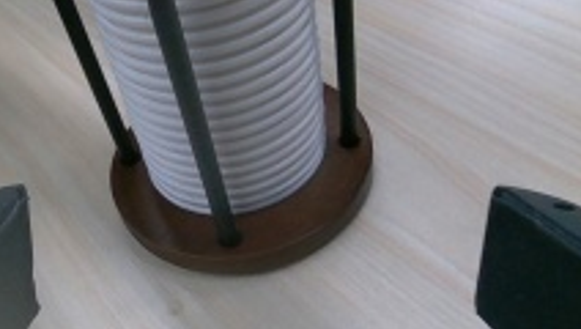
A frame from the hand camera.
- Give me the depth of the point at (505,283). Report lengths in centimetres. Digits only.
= 9.3
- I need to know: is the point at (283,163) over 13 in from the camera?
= No.
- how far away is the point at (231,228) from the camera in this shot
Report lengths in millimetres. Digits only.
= 203
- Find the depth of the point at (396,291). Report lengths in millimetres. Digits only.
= 206
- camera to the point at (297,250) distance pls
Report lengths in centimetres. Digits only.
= 21.2
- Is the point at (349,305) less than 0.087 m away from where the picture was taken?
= No.
